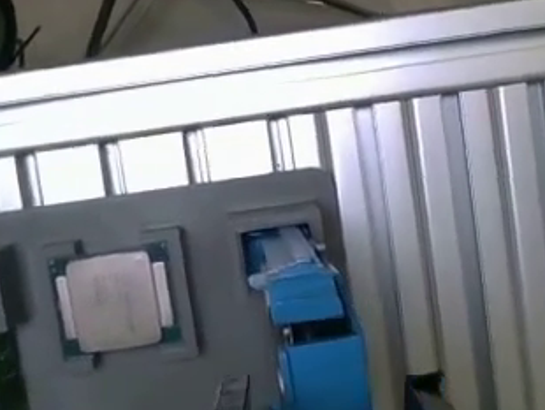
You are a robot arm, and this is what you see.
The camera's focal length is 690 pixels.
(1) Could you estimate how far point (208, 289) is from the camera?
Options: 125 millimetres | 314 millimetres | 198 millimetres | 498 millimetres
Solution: 314 millimetres
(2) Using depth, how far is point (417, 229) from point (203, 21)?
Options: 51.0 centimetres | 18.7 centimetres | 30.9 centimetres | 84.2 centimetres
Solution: 84.2 centimetres
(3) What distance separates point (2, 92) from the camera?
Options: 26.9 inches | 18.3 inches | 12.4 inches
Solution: 12.4 inches
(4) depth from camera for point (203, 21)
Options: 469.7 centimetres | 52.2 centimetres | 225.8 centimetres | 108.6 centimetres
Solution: 108.6 centimetres
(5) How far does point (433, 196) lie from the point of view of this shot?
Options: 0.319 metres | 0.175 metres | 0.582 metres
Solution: 0.319 metres
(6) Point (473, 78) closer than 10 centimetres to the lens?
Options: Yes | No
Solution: No
